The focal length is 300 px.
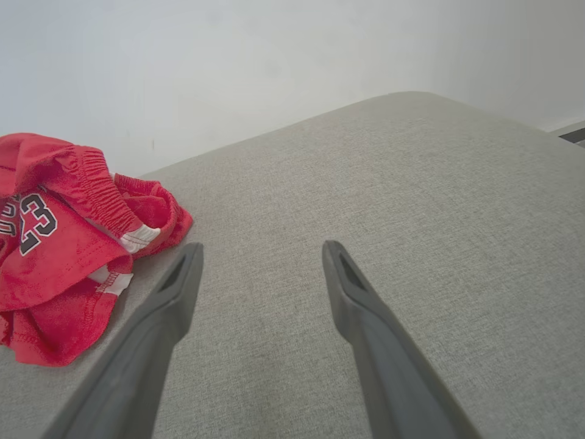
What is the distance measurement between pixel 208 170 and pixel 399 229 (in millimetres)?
254

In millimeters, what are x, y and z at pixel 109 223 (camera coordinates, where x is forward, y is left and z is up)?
(195, 125, -2)

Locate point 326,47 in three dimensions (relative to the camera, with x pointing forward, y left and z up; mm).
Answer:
(579, -62, 320)

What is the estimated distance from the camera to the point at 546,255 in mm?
187

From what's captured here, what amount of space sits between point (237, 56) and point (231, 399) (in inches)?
22.27

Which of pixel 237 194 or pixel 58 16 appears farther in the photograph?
pixel 58 16

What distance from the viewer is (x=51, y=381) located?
0.179 m

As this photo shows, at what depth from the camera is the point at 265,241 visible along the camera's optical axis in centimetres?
24.2

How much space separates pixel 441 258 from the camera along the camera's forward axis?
199 millimetres

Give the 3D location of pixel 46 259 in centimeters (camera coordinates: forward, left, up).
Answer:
(19.4, 17.4, -2.8)

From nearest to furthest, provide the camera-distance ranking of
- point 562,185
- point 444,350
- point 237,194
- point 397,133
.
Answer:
1. point 444,350
2. point 562,185
3. point 237,194
4. point 397,133

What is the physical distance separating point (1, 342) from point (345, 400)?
249 mm

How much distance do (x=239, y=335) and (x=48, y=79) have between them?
23.60 inches

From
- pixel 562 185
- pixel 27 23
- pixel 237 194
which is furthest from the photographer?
pixel 27 23

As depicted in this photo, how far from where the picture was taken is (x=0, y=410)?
16.9 centimetres

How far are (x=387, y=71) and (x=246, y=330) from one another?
613mm

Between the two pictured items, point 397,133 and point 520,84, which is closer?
point 397,133

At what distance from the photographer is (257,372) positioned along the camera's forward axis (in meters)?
0.163

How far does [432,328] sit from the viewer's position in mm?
165

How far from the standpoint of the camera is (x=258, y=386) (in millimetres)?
157

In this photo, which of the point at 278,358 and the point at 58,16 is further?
the point at 58,16

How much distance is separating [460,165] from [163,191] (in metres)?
0.266

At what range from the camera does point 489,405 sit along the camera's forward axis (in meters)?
0.132
